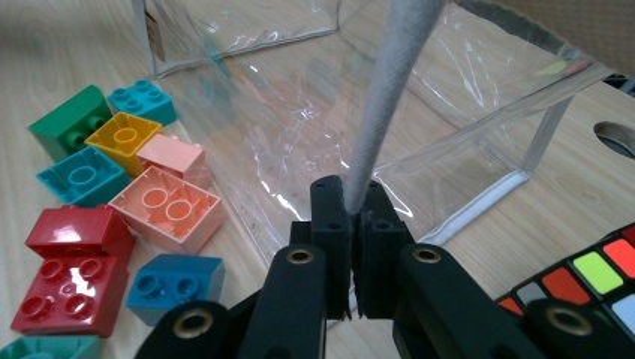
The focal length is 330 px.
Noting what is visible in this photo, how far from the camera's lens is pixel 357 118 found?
266 mm

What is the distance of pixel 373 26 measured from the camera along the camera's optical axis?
1.228 feet

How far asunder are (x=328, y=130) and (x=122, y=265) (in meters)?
0.162

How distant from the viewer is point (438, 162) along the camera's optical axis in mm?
243

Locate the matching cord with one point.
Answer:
(388, 83)

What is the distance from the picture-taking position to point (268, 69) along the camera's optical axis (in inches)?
11.71

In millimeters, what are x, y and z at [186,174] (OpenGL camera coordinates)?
(-72, 3, -179)

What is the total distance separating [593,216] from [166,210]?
27.5 centimetres

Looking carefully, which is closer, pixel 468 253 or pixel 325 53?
pixel 468 253

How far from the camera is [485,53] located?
0.359 m

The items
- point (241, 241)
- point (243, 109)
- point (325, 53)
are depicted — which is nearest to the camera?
point (241, 241)

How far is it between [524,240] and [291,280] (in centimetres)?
20.0

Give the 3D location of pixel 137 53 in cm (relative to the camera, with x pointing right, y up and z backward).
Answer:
(-16.7, 11.7, -30.0)

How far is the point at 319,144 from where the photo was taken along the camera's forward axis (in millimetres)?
243

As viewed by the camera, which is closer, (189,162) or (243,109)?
(189,162)

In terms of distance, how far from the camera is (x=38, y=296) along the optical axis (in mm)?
139

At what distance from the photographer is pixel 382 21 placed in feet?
1.259

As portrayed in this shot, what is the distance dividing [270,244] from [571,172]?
0.235 m
